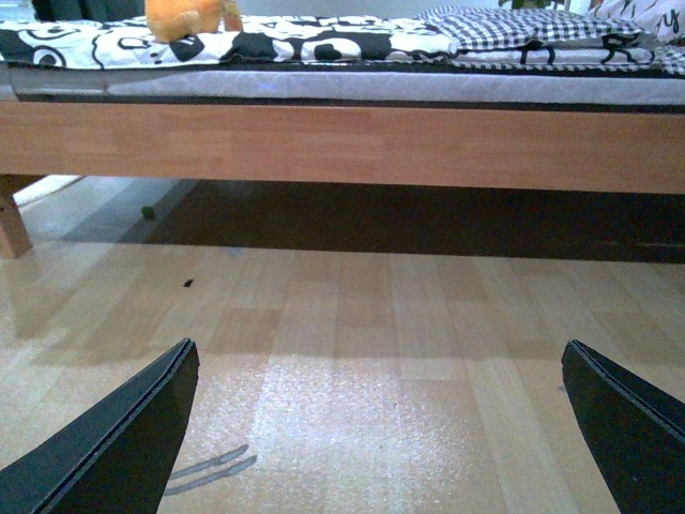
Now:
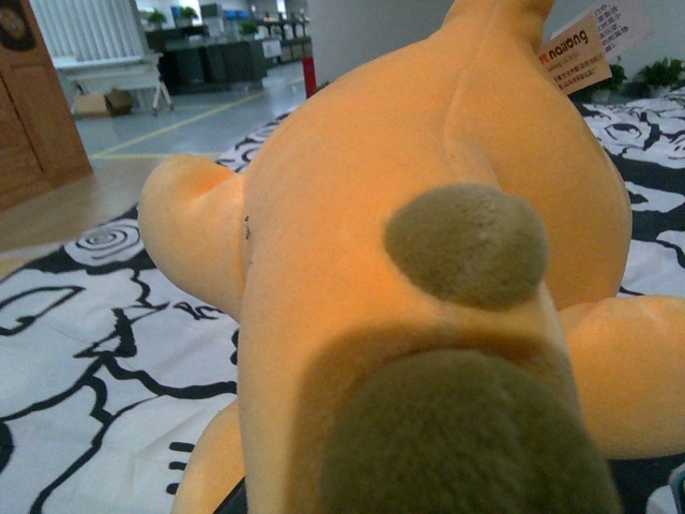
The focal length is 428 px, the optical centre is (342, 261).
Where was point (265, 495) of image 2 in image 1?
out of view
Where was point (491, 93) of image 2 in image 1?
out of view
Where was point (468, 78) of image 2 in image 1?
out of view
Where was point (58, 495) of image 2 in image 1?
out of view
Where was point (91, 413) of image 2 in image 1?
out of view
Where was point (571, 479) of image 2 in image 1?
on the gripper
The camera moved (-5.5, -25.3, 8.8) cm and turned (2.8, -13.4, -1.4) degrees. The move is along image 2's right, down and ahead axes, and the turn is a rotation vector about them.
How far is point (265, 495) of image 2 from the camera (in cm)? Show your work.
Match in image 1: out of view, so can't triangulate
Depth by eye ~ 7.2 cm
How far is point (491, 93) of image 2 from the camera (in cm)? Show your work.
Match in image 1: out of view, so can't triangulate
Depth by eye ~ 11.7 cm
